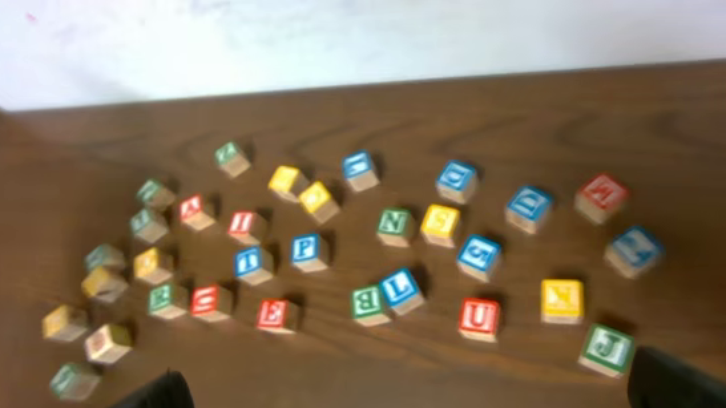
If this photo were flipped upside down, would the yellow-faced cube near column 440, row 225 appear above the green-edged cube near column 368, row 310? no
Which side of the yellow-faced cube near column 440, row 225 is its far side from the gripper, left or right, as the camera sees it? right
To drag a selection box from the center of the yellow-faced cube near column 440, row 225 to the center of the green-edged cube near column 368, row 310 in top-origin pixel coordinates, would the y displacement be negative or positive? positive
Hand placement for shoving the yellow-faced cube near column 440, row 225 away from the gripper: right or left side of it, from the camera's view? left
